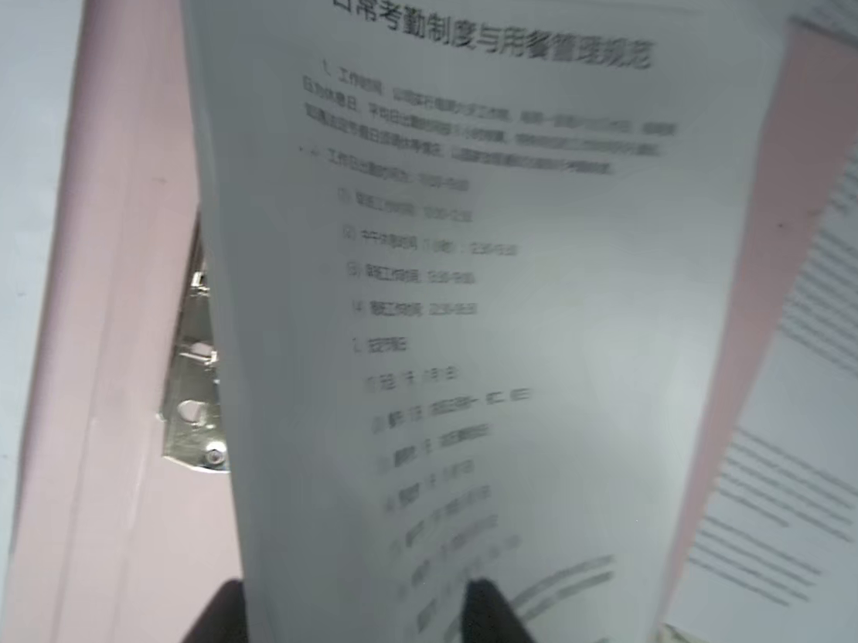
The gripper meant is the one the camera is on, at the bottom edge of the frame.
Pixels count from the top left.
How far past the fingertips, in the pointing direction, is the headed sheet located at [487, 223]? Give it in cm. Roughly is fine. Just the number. 11
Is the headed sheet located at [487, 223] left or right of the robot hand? right
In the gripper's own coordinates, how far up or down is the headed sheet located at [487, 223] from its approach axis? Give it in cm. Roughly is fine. up 3
